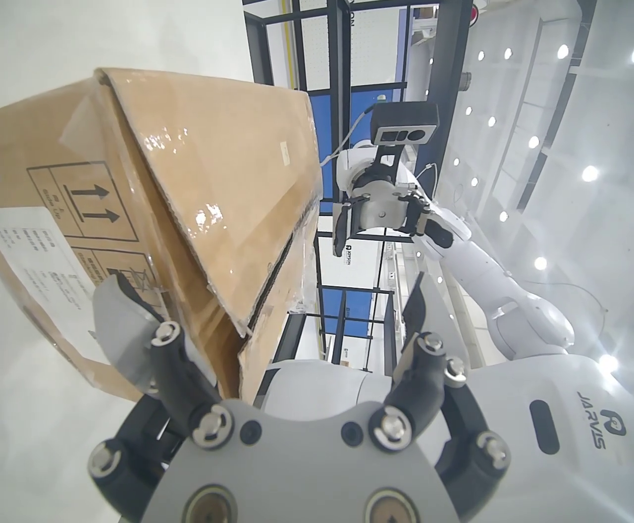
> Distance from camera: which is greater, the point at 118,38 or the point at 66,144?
the point at 118,38
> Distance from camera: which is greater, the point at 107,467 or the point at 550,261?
the point at 550,261
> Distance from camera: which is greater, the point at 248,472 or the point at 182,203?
the point at 182,203
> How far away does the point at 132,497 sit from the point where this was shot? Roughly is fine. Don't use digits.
fifty-two millimetres
